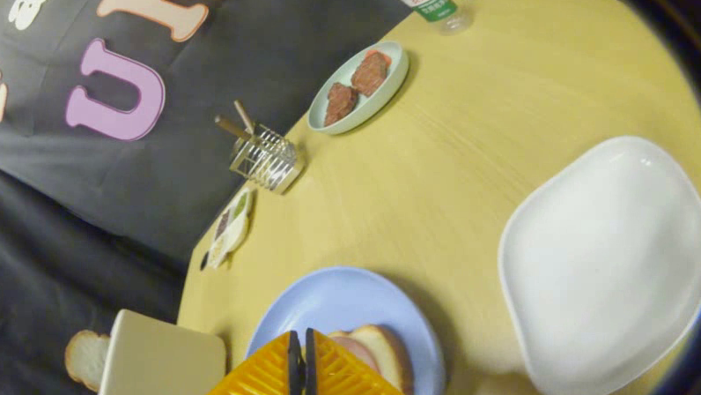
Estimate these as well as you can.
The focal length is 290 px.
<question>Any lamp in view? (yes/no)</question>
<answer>no</answer>
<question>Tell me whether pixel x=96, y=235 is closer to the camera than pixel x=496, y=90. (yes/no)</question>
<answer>no</answer>
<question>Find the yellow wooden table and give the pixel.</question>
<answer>x=467, y=151</answer>
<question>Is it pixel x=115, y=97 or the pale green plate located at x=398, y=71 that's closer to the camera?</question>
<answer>the pale green plate located at x=398, y=71</answer>
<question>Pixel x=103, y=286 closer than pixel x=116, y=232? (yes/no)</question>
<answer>yes</answer>
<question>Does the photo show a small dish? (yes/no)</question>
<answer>yes</answer>
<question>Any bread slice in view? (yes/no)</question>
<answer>yes</answer>
